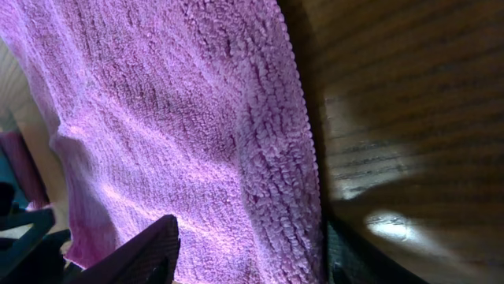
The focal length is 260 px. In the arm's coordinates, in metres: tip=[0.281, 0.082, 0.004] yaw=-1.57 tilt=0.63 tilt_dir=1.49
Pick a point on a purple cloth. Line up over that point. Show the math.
Purple cloth: pixel (163, 77)
Where the gripper would land: (253, 230)
Error right in the image ≈ -0.061 m
Error up in the image ≈ 0.051 m
Image right, in the arm's axes = (cos(yaw), sin(yaw)) = (cos(-1.57), sin(-1.57)) = (0.001, -1.000)
Image up, in the arm's axes = (-sin(yaw), cos(yaw)) = (1.000, 0.001)
Move = error right × image right + error up × image up = -0.061 × (0.001, -1.000) + 0.051 × (1.000, 0.001) = (0.051, 0.061) m
Goal = tip + move = (0.281, 0.082) + (0.051, 0.061) = (0.332, 0.143) m
Distance to move = √(0.051² + 0.061²) = 0.080 m
Lined up to begin with (within 0.02 m)? 0.080 ≥ 0.02, so no
